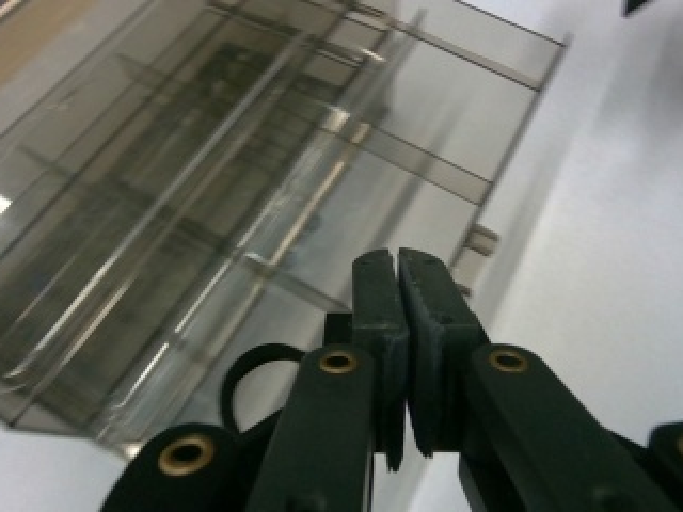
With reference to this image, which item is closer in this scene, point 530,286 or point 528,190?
point 530,286

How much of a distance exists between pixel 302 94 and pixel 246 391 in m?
0.143

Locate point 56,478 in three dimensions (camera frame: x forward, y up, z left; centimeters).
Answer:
(22.0, -10.5, 13.4)

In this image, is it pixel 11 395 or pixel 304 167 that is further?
pixel 304 167

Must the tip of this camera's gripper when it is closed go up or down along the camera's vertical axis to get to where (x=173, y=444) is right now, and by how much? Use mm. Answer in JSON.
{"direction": "down", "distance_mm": 16}

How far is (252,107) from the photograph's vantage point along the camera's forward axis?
6.75 inches

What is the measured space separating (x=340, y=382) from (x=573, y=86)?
310 millimetres

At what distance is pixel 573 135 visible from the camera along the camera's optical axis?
285mm

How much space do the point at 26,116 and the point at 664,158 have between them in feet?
1.154

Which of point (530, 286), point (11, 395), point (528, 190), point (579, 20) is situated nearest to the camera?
point (11, 395)

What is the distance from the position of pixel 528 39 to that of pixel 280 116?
0.228 metres

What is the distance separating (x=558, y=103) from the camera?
29.7 centimetres

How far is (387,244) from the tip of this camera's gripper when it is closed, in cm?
14.9

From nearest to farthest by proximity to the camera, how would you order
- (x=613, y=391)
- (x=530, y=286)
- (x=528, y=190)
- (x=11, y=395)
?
(x=11, y=395)
(x=613, y=391)
(x=530, y=286)
(x=528, y=190)

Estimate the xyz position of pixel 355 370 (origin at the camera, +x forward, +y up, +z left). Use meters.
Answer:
(0.071, -0.017, -0.002)

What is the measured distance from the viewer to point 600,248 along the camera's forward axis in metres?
0.252

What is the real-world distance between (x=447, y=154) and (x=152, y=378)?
0.204 metres

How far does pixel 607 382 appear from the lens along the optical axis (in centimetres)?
22.3

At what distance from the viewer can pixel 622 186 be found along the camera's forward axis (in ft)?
0.880

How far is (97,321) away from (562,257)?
0.740 ft

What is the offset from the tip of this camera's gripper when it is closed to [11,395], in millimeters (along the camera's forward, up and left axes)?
(20, -32, 107)

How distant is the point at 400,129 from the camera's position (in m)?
0.296

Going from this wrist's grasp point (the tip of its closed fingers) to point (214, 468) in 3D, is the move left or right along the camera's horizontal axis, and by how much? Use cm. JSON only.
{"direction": "left", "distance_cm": 2.8}

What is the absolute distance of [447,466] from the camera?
0.695 ft

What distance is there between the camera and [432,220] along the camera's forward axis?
0.266 metres

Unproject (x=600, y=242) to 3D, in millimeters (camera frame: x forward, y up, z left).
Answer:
(254, 8, -145)

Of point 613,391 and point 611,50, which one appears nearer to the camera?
point 613,391
